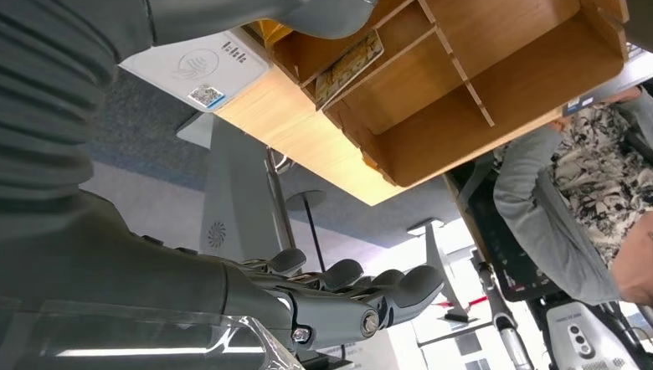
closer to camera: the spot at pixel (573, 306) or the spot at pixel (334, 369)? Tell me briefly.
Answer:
The spot at pixel (334, 369), I think.
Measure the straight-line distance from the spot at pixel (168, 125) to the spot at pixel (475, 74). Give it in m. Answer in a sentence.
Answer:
That's roughly 1.49 m.
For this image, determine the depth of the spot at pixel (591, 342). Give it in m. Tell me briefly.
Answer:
1.54 m from the camera.
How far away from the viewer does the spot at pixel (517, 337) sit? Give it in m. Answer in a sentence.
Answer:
It's 1.82 m away.
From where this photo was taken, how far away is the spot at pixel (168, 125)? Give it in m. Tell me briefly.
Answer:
Somewhere near 1.56 m.
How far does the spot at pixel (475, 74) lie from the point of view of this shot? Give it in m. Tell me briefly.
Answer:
Looks like 0.32 m.
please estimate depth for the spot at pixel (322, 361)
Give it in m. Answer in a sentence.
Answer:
I'd say 1.21 m.
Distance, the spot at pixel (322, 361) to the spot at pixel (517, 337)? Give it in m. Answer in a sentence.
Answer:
They're about 1.19 m apart.
